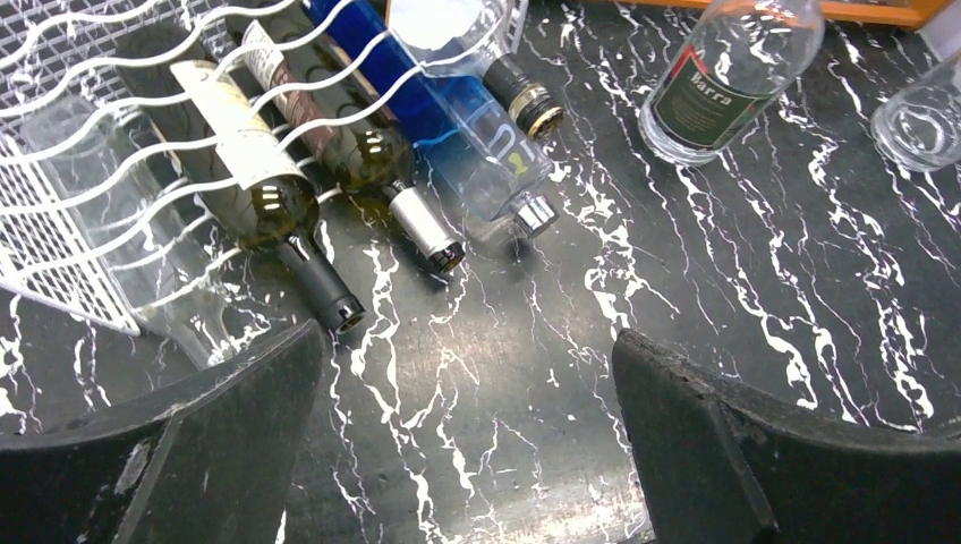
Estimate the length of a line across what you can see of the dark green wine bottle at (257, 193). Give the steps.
Physical span ≈ 24.9 cm
Endpoints: (163, 63), (353, 325)
Apparent span = √((353 − 163)² + (325 − 63)²) = 324 px
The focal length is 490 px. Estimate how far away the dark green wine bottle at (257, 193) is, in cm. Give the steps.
Distance = focal length × physical span ÷ apparent span = 490 × 24.9 ÷ 324 = 37.7 cm
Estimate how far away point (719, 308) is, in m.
0.447
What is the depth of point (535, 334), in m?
0.420
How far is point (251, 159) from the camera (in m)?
0.356
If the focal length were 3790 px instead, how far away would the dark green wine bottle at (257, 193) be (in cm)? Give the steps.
Distance = focal length × physical span ÷ apparent span = 3790 × 24.9 ÷ 324 = 291.3 cm
